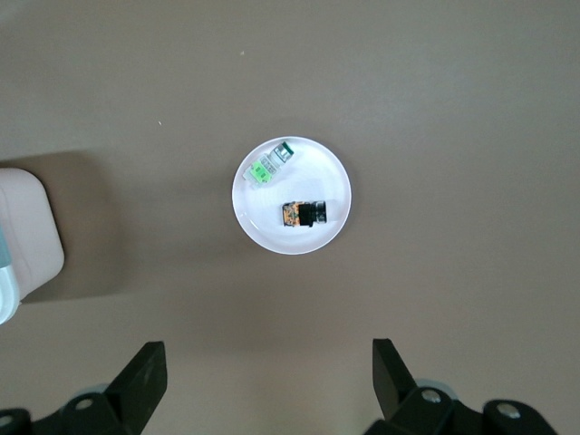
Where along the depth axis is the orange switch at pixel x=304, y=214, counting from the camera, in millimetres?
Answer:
536
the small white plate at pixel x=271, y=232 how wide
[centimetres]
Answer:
18.6
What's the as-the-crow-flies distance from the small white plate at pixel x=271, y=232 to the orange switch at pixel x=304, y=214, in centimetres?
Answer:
7.1
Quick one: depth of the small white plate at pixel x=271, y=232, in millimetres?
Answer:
572
